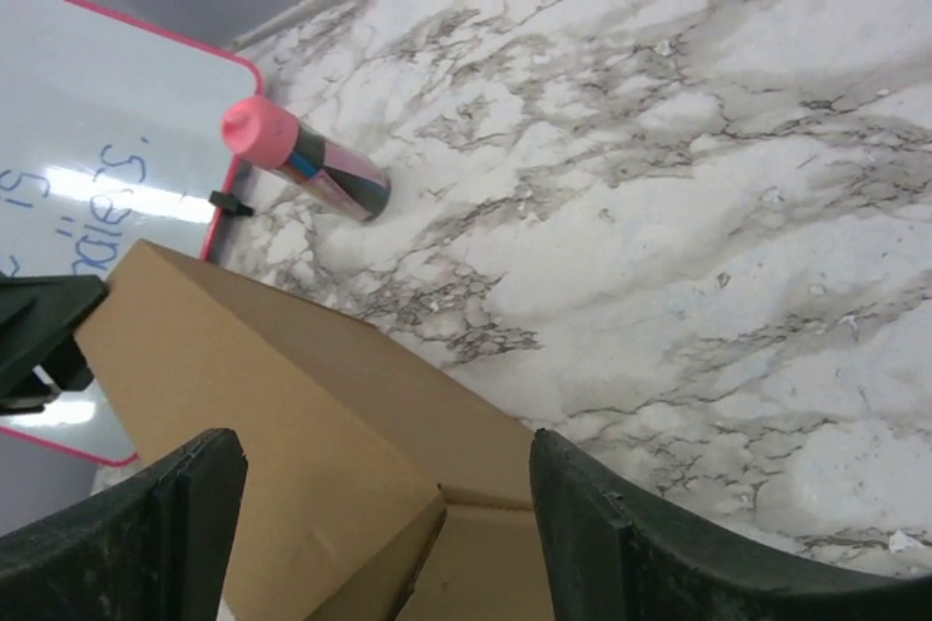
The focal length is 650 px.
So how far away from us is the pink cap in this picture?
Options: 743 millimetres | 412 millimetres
412 millimetres

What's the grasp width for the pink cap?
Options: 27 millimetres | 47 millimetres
47 millimetres

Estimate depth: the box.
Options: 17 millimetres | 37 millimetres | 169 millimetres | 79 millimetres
169 millimetres

